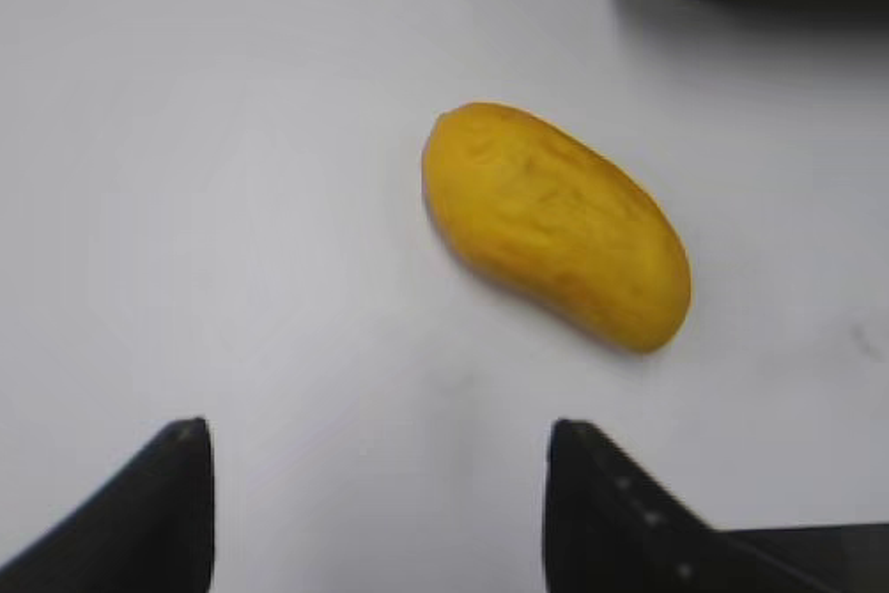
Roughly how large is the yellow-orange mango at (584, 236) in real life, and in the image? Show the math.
Real size ≈ 12.0 cm
Edge pixels: (423, 148), (692, 296)
Apparent size = √((692 - 423)² + (296 - 148)²) = 307 px
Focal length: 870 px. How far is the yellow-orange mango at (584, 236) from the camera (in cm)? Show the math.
Depth = focal length · real size / apparent size = 870 · 12.0 / 307 = 34.0 cm
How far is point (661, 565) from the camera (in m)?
0.082
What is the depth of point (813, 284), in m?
0.373
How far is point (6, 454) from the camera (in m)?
0.363
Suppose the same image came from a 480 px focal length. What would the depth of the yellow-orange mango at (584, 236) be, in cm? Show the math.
Depth = focal length · real size / apparent size = 480 · 12.0 / 307 = 18.8 cm
